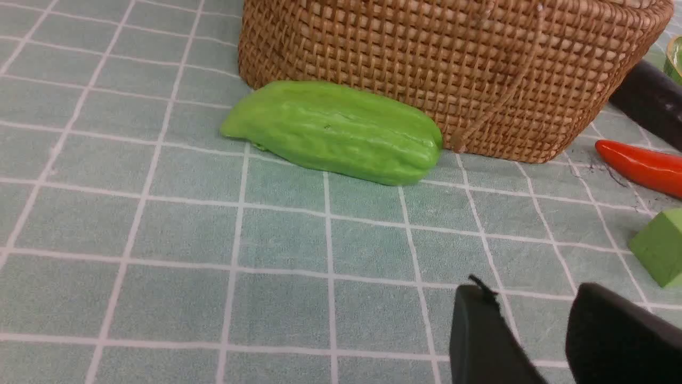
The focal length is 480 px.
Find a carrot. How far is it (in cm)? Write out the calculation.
Pixel: (639, 165)
Opposite edges: (635, 183), (643, 148)
Span in pixels = √((643 − 635)² + (183 − 148)²) = 36 px
Real span ≈ 2.7 cm
Distance from the camera = focal length × real span ÷ span in pixels = 480 × 2.7 ÷ 36 = 36.0 cm
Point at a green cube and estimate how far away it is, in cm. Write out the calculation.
Pixel: (657, 248)
Opposite edges: (655, 216), (655, 281)
Span in pixels = 281 − 216 = 65 px
Real span ≈ 4.0 cm
Distance from the camera = focal length × real span ÷ span in pixels = 480 × 4.0 ÷ 65 = 29.5 cm
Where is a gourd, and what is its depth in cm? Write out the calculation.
Pixel: (335, 131)
Opposite edges: (237, 103), (439, 157)
Span in pixels = √((439 − 237)² + (157 − 103)²) = 209 px
Real span ≈ 12.1 cm
Distance from the camera = focal length × real span ÷ span in pixels = 480 × 12.1 ÷ 209 = 27.8 cm
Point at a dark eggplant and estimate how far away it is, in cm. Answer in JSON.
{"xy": [650, 101], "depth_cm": 42.5}
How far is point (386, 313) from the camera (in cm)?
23.1
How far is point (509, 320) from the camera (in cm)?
24.8
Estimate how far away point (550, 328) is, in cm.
25.1
